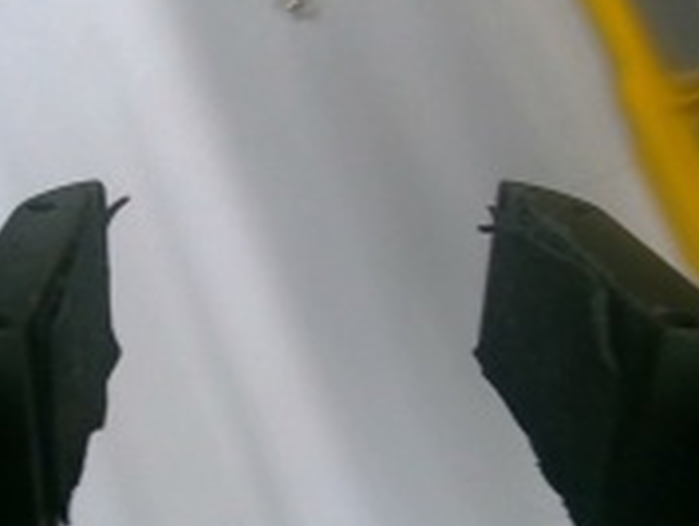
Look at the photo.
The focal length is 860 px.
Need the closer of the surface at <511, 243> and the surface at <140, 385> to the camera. The surface at <511, 243>.
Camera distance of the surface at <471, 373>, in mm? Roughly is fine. ~355 mm.
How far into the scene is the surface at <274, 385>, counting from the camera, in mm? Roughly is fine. ~344 mm.
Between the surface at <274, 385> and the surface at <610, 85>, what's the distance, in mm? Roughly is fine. ~183 mm.
